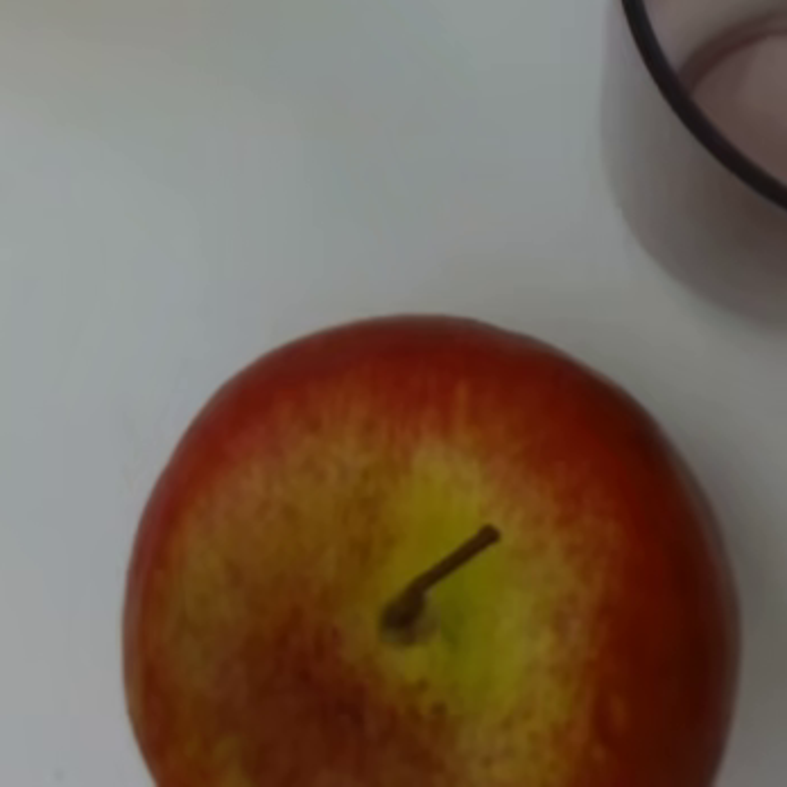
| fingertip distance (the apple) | 1.9 inches. |
